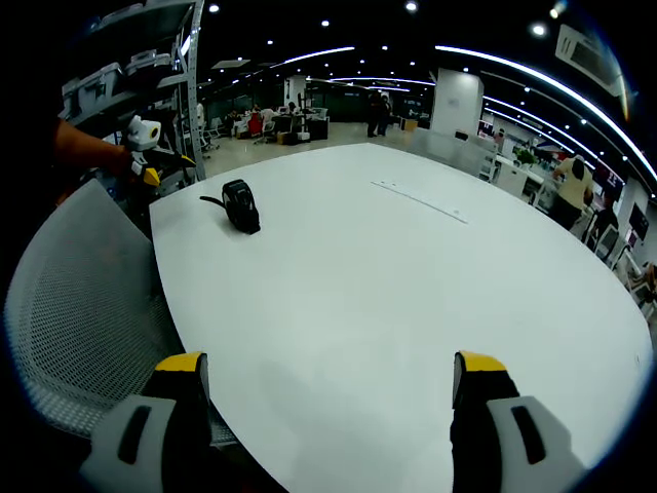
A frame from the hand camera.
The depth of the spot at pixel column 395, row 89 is 196 inches.
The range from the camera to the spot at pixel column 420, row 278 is 12 inches.
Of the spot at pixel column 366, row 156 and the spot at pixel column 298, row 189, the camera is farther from the spot at pixel column 366, row 156.
